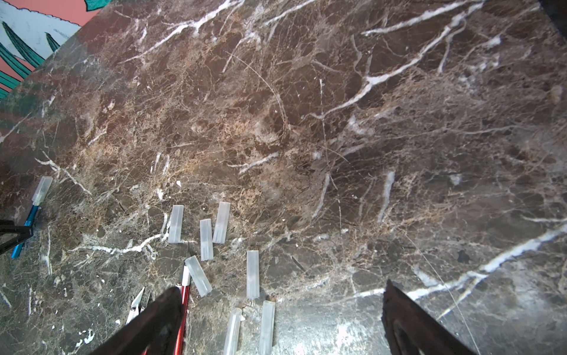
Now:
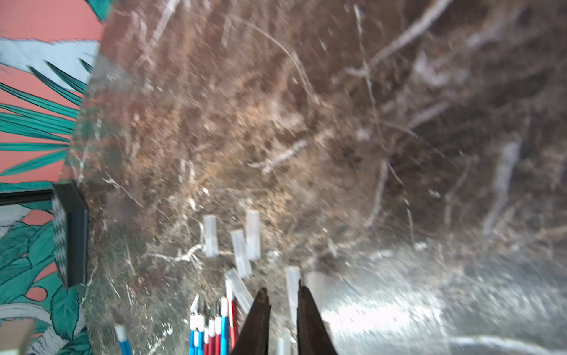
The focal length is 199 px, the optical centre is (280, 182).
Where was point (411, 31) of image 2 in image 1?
[348, 102]
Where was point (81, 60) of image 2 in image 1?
[47, 35]
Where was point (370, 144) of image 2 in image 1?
[320, 162]
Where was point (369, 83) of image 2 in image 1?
[323, 124]
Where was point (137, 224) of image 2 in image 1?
[76, 213]
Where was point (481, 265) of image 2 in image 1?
[376, 242]
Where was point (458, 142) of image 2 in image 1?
[368, 167]
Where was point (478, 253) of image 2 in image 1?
[374, 234]
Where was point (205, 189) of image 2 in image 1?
[178, 181]
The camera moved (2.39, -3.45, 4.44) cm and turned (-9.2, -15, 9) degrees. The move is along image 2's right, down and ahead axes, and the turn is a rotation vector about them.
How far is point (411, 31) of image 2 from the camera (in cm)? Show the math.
In image 1: (348, 102)
Lens distortion: small, but non-square pixels can throw off triangulation
Depth ≈ 10.9 cm
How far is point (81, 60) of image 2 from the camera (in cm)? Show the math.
In image 1: (47, 35)
Lens distortion: small, but non-square pixels can throw off triangulation
Depth ≈ 38.6 cm
